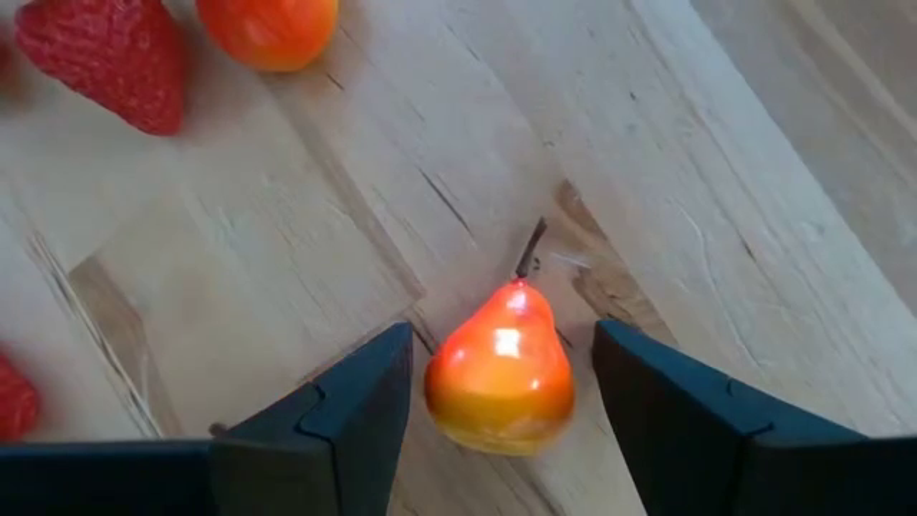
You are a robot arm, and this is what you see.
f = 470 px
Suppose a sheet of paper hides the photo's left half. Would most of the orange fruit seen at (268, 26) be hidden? yes
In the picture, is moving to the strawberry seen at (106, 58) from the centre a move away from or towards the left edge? towards
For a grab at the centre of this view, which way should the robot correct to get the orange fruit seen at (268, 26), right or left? left
